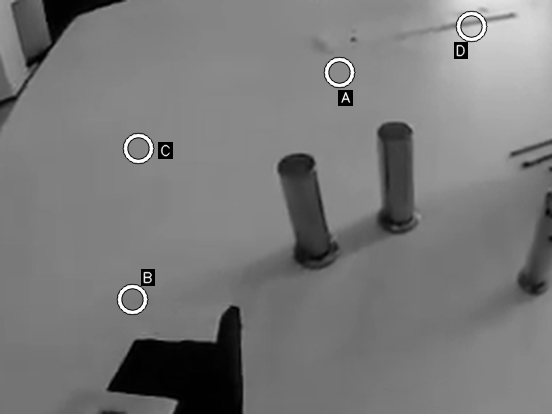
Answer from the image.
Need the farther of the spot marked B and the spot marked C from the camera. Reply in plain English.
Comparing how far the spot marked B and the spot marked C are from the camera, the farther is the spot marked C.

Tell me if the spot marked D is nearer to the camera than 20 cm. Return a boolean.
False

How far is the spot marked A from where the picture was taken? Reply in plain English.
In this image, the depth of the spot marked A is roughly 41.6 cm.

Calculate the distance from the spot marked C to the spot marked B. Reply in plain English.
The spot marked C and the spot marked B are 16.7 cm apart.

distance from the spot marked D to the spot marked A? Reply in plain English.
Measured point to point, the spot marked D and the spot marked A are 21.6 cm apart.

